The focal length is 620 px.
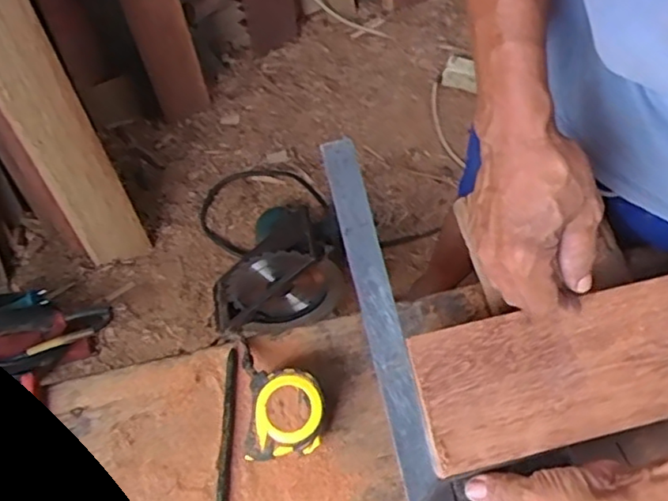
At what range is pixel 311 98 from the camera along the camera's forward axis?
1337mm

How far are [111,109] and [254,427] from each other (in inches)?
38.65

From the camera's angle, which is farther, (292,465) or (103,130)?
(103,130)

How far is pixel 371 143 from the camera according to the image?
130.3cm

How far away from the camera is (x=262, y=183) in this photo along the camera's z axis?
4.134 ft

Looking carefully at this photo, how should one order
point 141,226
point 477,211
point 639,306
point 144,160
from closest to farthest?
point 477,211 < point 639,306 < point 141,226 < point 144,160

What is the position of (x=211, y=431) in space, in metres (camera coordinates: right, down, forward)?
(-0.105, 0.155, 0.536)

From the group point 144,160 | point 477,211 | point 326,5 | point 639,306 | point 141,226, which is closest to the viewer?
point 477,211

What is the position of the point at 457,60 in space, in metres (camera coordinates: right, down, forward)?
(0.257, -0.396, 1.294)

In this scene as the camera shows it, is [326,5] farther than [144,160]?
Yes

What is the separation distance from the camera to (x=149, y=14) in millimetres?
1178

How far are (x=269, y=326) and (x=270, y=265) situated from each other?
140mm

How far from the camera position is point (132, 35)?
1.23 metres

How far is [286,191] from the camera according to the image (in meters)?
1.25

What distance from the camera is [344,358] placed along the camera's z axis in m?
0.56

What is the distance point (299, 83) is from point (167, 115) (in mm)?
302

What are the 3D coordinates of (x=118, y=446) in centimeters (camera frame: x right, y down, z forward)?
(-18.3, 16.6, 53.2)

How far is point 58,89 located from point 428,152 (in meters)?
0.71

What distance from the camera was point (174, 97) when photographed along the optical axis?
134.0 centimetres

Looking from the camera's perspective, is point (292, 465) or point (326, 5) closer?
point (292, 465)

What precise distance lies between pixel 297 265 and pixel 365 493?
53.6 centimetres

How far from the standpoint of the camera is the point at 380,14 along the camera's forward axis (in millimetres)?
1401

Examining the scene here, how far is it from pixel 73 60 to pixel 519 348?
3.371 ft
